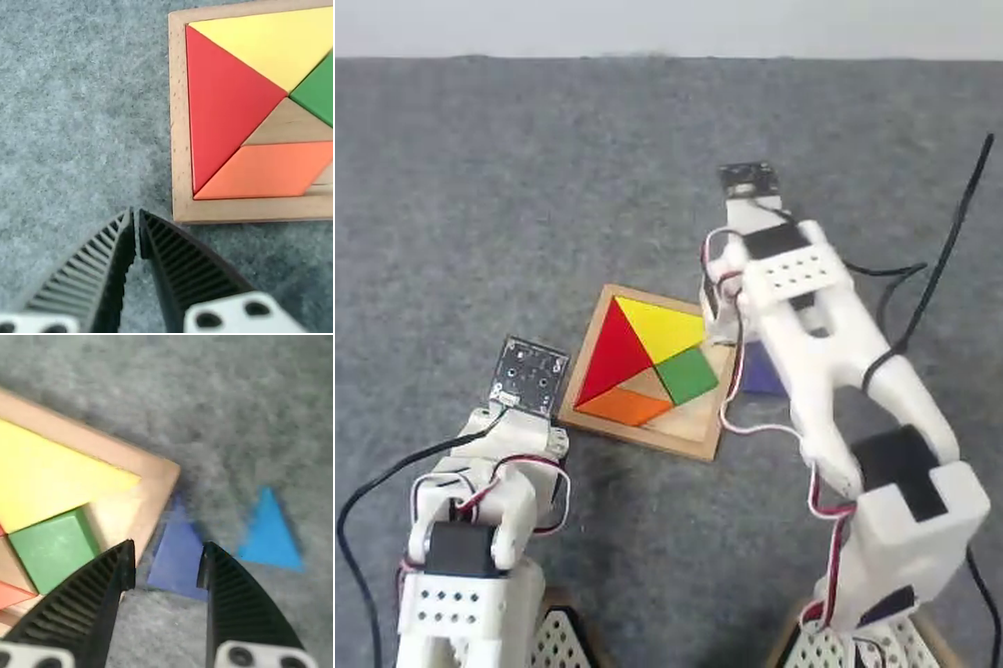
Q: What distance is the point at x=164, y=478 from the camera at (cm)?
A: ~14.0cm.
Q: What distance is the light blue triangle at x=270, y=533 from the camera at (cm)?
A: ~15.4cm.
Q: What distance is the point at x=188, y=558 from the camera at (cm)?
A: ~15.9cm.
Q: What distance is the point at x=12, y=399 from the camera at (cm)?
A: ~13.1cm.
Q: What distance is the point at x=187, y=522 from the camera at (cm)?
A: ~15.3cm.
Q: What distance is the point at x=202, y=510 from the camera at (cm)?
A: ~15.1cm.
